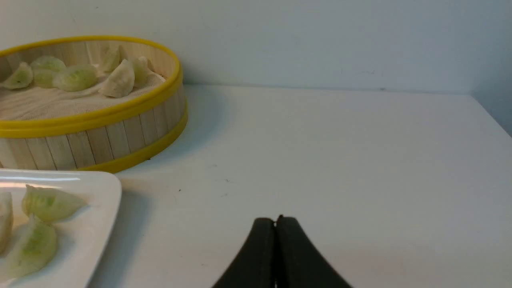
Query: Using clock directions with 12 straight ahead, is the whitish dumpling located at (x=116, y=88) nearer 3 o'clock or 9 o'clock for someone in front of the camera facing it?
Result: 3 o'clock
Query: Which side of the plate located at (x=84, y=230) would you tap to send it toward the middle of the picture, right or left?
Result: left
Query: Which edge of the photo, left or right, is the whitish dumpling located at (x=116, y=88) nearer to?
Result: left
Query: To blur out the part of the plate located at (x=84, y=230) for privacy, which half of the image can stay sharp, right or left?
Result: right
